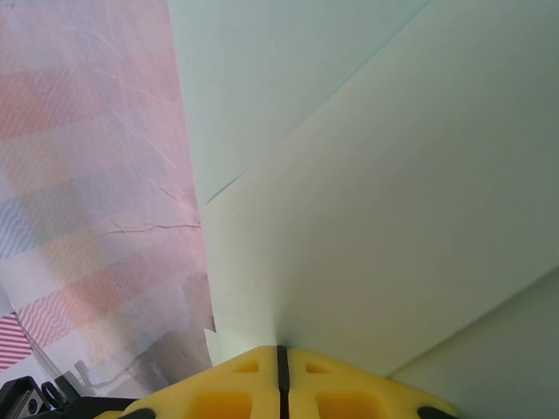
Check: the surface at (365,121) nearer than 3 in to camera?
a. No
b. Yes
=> b.
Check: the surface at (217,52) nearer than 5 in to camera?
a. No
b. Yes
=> b.
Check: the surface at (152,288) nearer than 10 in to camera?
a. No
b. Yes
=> b.
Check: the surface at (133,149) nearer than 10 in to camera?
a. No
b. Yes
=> b.
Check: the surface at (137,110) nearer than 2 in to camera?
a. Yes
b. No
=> b.
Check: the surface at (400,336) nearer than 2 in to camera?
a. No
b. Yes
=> a.
